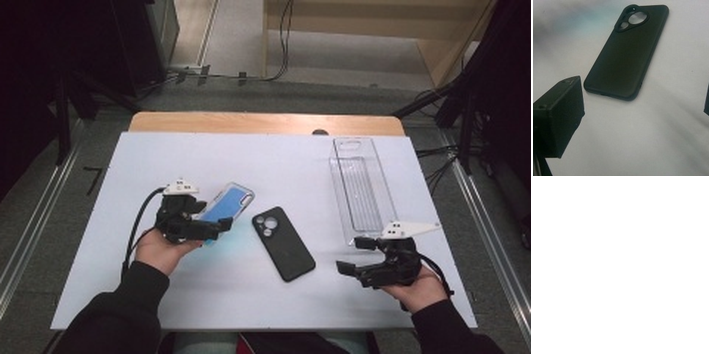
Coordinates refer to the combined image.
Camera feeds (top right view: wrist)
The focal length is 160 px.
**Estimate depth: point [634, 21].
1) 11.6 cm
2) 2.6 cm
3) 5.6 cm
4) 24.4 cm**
4

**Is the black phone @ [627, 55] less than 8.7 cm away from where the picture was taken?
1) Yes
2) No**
2

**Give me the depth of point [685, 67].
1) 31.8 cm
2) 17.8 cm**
2

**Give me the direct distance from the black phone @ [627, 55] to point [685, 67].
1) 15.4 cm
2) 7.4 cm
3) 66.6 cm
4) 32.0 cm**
2

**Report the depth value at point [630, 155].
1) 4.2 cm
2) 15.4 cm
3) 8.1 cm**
2

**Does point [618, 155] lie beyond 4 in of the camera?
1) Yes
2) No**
1

